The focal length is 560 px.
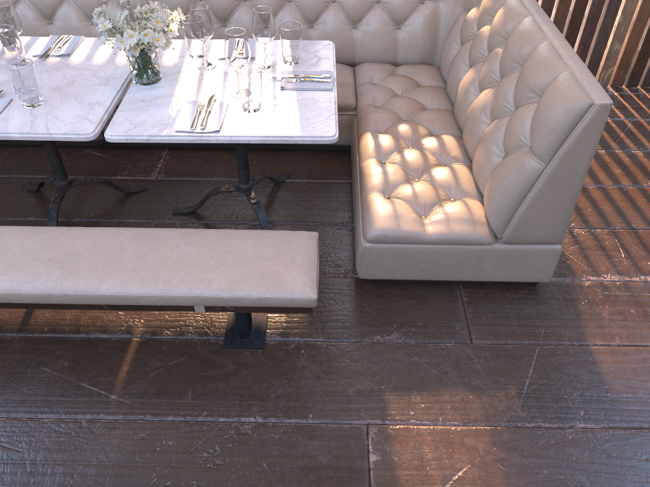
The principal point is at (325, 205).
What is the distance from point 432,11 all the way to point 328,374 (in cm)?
204

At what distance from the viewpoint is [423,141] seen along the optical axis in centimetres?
255

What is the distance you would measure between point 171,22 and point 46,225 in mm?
1150

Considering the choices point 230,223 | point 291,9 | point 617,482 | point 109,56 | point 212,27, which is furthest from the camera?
point 291,9

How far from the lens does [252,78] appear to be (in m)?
1.90

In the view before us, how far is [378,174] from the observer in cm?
233

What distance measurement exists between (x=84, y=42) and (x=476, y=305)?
1.99 metres

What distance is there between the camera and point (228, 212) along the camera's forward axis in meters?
2.62

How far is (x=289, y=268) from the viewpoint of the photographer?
5.90ft

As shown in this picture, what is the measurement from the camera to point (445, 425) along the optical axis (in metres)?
1.82

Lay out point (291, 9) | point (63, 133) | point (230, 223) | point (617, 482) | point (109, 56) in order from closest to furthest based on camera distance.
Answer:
point (617, 482)
point (63, 133)
point (109, 56)
point (230, 223)
point (291, 9)

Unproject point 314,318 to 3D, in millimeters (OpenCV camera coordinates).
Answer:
(-40, 432, 2145)

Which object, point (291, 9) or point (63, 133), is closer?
point (63, 133)

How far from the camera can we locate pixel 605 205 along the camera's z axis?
106 inches

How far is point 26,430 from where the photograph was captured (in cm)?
179

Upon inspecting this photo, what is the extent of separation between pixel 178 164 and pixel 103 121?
939 mm

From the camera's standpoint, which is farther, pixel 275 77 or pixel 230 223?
pixel 230 223

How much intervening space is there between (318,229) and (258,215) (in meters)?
0.28

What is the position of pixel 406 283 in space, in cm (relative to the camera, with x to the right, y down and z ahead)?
(33, 32, 228)

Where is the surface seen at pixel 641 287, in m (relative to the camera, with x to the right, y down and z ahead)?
(1.29, 0.33, 2.28)

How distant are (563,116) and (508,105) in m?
0.40

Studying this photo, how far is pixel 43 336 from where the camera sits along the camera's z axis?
2075mm
